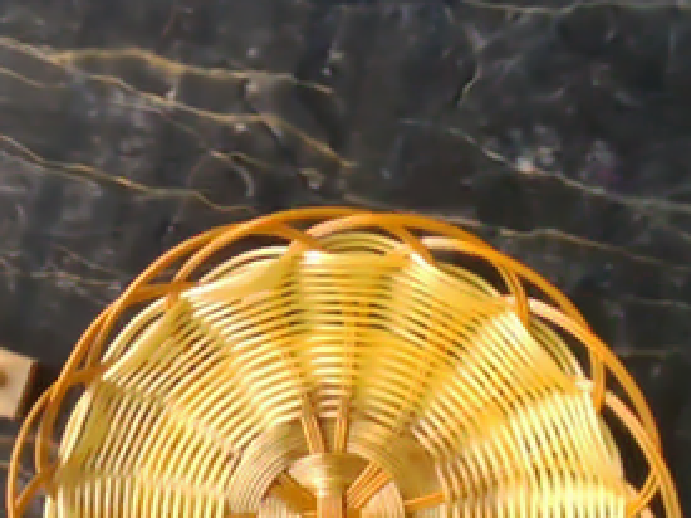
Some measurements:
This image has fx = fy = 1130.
<question>What's the distance to the surface at <446, 199> from the camera position? Give it in centimeters.</question>
<answer>41.4 cm.</answer>
<question>I need to know: is the surface at <177, 114> over 22 cm from the camera? (Y/N)</question>
<answer>Y.</answer>
<question>From the viewpoint of this shot, is the surface at <219, 423> under 90 cm away? (Y/N)</question>
<answer>Y.</answer>
<question>Tell me the distance from the viewpoint to the surface at <342, 443>. Give it in centimeters.</question>
<answer>38.8 cm.</answer>
<question>Could you tell me how far apart the surface at <342, 443> and the surface at <335, 378> really are? Give it in centimeters.</question>
<answer>2.3 cm.</answer>
<question>What's the range from the camera to the surface at <335, 378>? Give it in centimeters.</question>
<answer>39.0 cm.</answer>
<question>Tell me how far into the scene the surface at <219, 26> sits, measured from the camera. Give it in centimeters.</question>
<answer>41.4 cm.</answer>
